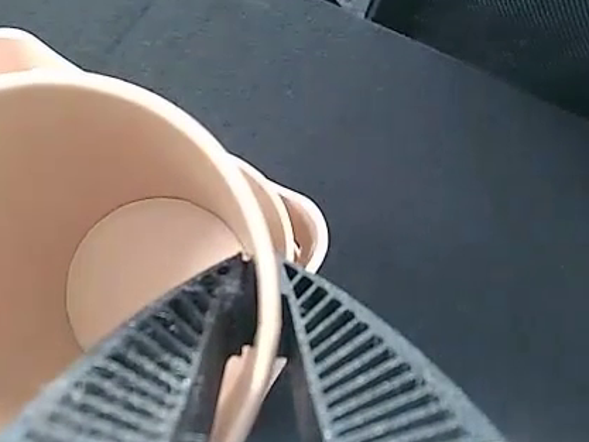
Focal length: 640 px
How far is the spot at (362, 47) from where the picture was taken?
The depth is 41.2 centimetres.

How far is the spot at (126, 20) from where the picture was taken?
The depth is 41.1 centimetres.

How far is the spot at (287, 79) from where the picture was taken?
The depth is 40.0 centimetres.

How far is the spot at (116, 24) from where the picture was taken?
The depth is 40.9 centimetres.

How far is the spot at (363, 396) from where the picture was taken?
The depth is 9.5 centimetres.

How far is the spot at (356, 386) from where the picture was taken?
The depth is 9.7 centimetres.

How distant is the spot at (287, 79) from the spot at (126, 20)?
Best guess: 11.4 centimetres.

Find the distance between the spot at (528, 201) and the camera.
38.0 centimetres or so.

